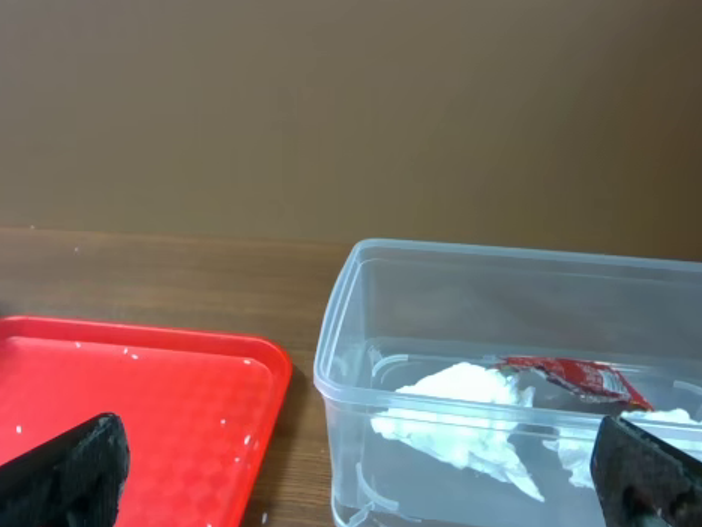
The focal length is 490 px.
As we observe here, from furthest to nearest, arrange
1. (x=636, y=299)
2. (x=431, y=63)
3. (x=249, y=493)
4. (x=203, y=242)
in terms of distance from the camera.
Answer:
(x=203, y=242), (x=431, y=63), (x=636, y=299), (x=249, y=493)

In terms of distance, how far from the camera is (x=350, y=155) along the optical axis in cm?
57.9

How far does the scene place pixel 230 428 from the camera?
342mm

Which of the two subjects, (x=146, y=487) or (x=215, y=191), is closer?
(x=146, y=487)

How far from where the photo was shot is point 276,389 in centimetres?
36.6

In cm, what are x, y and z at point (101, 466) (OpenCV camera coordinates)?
(-4.4, 3.6, 8.7)

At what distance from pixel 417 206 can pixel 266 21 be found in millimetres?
268

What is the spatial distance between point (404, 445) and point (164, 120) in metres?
0.469

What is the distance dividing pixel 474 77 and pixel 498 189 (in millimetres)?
133

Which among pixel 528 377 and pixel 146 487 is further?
pixel 528 377

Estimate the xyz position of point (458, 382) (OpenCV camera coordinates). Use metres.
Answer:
(0.079, 0.087, 0.355)

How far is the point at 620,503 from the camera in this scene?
85 mm

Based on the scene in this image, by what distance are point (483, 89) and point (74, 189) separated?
0.527 metres

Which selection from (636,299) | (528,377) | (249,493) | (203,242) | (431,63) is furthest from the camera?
(203,242)

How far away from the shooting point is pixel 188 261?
1.897 ft

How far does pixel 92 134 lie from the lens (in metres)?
0.601

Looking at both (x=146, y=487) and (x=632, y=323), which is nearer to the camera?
(x=146, y=487)

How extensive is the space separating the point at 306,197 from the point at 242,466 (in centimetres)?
36.4

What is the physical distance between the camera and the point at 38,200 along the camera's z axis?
65.2 centimetres

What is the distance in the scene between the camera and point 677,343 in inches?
15.12

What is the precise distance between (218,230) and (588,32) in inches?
19.15

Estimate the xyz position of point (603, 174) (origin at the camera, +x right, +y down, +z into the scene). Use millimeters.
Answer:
(292, -102, 553)

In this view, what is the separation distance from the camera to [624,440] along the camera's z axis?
84 mm
